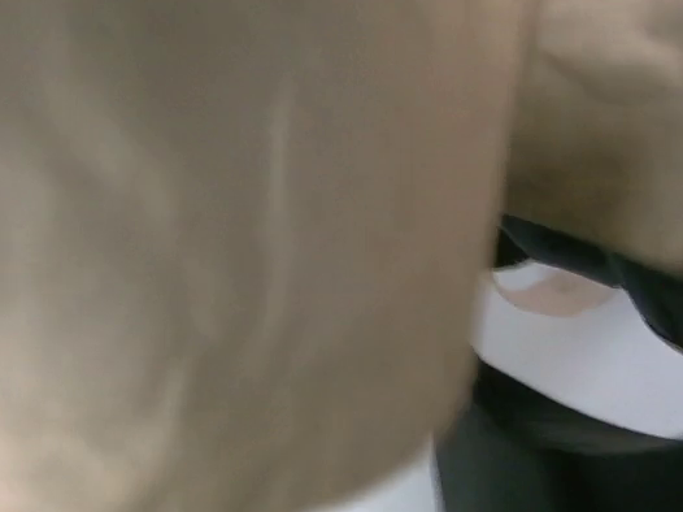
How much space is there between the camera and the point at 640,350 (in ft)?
0.904

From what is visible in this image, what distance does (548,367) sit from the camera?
0.940 ft

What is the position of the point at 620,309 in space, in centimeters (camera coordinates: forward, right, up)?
(28.7, 15.9, -3.1)

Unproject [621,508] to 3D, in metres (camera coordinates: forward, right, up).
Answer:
(0.039, 0.022, -0.020)

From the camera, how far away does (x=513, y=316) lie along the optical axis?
30.7cm

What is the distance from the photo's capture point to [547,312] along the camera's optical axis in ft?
0.986

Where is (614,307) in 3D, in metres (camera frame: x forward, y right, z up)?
(0.288, 0.157, -0.029)

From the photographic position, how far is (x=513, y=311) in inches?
12.14

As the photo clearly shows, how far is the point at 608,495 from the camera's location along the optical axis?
4.0cm

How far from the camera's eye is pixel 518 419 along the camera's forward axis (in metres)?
0.078

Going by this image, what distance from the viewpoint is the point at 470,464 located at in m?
0.069

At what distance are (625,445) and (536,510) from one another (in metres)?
0.018

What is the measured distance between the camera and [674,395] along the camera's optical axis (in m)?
0.260
